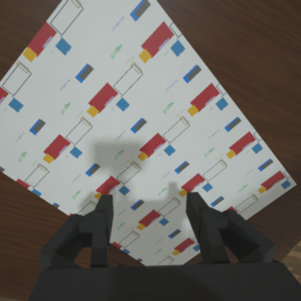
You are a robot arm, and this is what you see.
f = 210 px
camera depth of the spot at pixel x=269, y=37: 188 mm.
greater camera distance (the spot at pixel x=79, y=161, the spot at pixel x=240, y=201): The spot at pixel x=240, y=201.
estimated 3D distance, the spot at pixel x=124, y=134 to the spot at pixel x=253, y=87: 129 mm.
